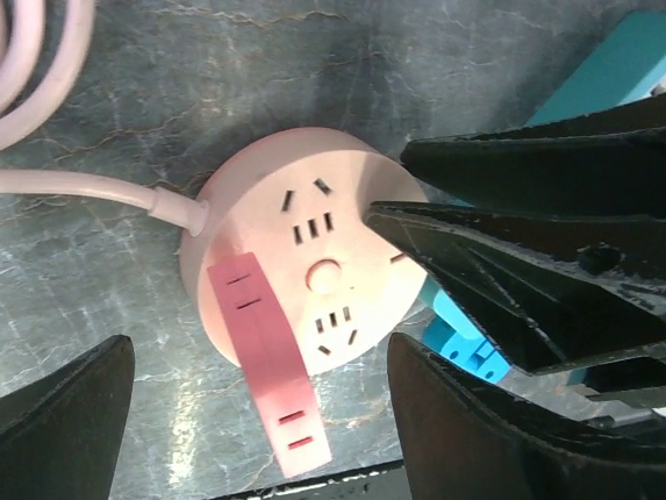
For someone standing in front of the camera and facing it, is the teal power strip at (658, 52) to their right or left?
[1] left [2] right
Answer: [1] left
If the arm adds an item to the right end of the row formed by the teal power strip at (658, 52) and the socket at (288, 194), which one does it go next to, the teal power strip at (658, 52) or the socket at (288, 194)?
[1] the socket [2] the teal power strip
Answer: [2] the teal power strip
Treating the picture as a map oriented with south at the top, which is further south: the socket at (288, 194) or the teal power strip at (658, 52)?
[1] the socket [2] the teal power strip
Answer: [2] the teal power strip
